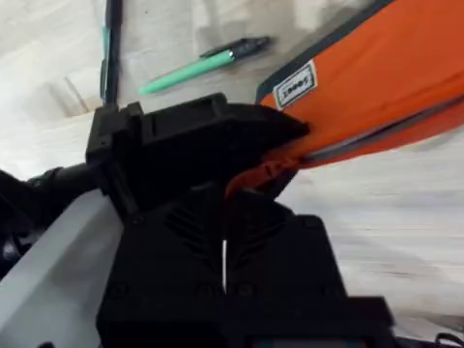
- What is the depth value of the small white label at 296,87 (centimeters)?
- 23.9 centimeters.
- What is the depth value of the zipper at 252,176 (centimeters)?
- 20.6 centimeters.
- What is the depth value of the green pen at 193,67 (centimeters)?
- 30.9 centimeters.
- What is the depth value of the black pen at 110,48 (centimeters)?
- 33.7 centimeters.
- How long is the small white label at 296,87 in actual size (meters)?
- That's around 0.036 meters.
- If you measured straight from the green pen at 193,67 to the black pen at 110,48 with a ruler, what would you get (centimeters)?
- That's roughly 8.9 centimeters.
